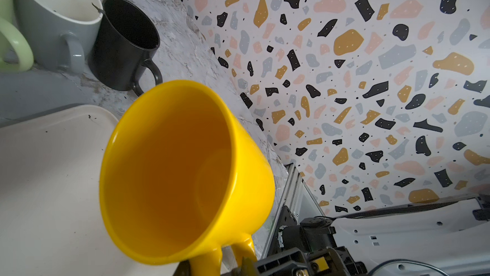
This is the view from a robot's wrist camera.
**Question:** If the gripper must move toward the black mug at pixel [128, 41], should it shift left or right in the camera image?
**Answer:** Left

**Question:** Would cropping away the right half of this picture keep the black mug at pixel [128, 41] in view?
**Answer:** Yes

